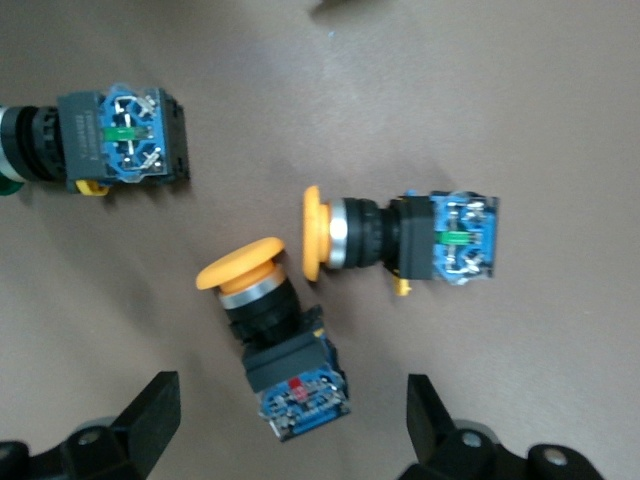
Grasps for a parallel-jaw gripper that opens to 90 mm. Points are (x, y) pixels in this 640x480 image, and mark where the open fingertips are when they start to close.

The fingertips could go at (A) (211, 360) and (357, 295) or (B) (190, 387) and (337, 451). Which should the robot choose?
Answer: A

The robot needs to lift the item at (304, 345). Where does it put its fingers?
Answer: [[225, 353], [343, 302]]

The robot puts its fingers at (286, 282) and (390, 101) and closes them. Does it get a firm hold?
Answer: No

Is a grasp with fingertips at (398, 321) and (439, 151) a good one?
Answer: Yes

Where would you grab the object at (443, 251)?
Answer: [[388, 308], [394, 164]]

